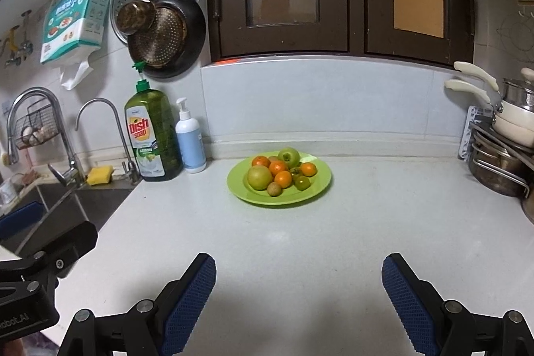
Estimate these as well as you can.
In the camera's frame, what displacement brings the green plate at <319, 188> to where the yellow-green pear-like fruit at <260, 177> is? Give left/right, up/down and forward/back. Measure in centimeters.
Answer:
11.7 centimeters to the left, then 2.2 centimeters up, then 0.3 centimeters forward
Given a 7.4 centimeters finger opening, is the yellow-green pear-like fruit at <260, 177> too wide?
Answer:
no
